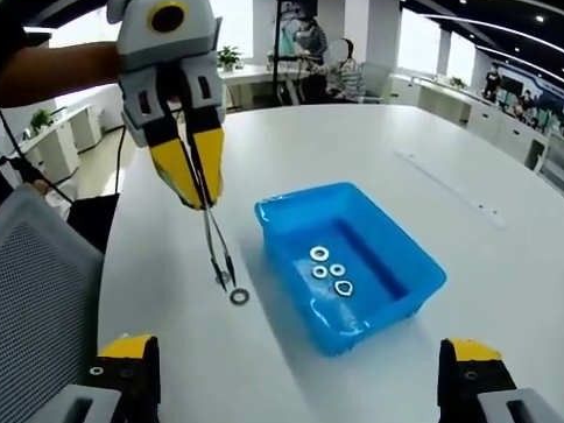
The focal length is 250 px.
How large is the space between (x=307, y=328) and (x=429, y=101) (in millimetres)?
3391

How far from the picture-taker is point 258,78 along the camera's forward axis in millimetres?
1980

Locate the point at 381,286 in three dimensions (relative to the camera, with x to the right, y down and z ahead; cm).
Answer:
(10.1, 7.5, 22.7)

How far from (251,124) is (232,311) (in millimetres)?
562

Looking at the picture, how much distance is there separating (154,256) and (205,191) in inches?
7.03

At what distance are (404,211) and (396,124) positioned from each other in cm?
50.9

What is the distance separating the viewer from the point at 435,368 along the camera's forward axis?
150 mm

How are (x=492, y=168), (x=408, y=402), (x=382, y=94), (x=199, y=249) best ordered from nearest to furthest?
(x=408, y=402) < (x=199, y=249) < (x=492, y=168) < (x=382, y=94)

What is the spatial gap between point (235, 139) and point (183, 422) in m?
0.552

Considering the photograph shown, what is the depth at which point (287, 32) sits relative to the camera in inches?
61.57

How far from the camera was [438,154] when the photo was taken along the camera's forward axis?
522 millimetres

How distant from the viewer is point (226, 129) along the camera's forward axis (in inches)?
24.87

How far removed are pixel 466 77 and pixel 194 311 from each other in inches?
260.13

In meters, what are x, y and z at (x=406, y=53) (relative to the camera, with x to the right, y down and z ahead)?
(2.319, -3.188, 3.640)

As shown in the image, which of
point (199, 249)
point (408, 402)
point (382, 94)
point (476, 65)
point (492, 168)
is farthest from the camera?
point (476, 65)

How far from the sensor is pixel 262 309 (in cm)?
21.5

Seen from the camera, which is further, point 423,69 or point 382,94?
point 423,69

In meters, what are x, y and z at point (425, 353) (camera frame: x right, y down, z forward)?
(0.126, 0.125, 0.164)

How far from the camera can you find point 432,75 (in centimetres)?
402.3

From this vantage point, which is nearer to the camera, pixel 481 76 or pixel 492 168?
pixel 492 168

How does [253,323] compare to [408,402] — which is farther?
[253,323]

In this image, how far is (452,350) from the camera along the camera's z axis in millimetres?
77

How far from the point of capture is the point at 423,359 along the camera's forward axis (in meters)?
0.160
